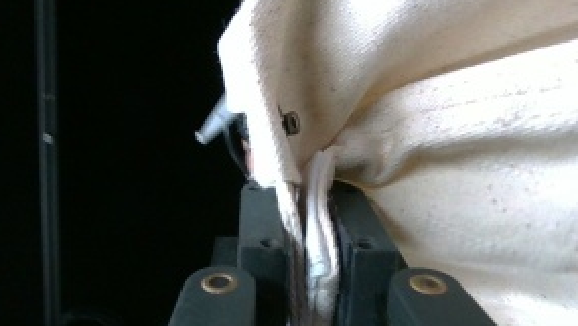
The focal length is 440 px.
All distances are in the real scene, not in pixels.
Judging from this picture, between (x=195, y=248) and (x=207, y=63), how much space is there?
602 mm

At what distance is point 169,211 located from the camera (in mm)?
1377

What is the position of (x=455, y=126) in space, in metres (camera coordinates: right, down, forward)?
(0.041, -0.009, 0.112)

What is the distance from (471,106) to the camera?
0.112 metres

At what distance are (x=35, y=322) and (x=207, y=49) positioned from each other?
0.970m

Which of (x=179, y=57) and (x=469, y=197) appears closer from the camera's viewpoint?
(x=469, y=197)

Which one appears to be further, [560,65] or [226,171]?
[226,171]

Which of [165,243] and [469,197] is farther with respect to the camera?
[165,243]

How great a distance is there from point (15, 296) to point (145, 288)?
375mm

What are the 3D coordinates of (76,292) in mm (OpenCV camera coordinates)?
(-650, 396, 1284)

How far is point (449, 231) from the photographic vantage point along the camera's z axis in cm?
12.5

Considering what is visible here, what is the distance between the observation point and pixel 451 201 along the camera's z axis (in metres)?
0.122

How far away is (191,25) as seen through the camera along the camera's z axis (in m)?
1.285

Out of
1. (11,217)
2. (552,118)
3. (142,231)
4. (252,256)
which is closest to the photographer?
(252,256)

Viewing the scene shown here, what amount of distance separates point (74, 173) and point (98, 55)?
334mm

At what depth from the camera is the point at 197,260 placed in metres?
1.473

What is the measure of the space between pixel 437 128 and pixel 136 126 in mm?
1254

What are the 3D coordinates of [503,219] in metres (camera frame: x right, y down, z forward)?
(0.057, 0.015, 0.119)

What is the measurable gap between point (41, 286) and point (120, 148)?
0.471 m

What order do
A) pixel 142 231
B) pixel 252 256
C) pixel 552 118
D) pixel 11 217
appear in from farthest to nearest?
pixel 142 231 → pixel 11 217 → pixel 552 118 → pixel 252 256

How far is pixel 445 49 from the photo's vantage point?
0.115 metres

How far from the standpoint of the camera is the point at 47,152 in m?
1.159

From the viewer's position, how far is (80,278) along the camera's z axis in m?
1.282
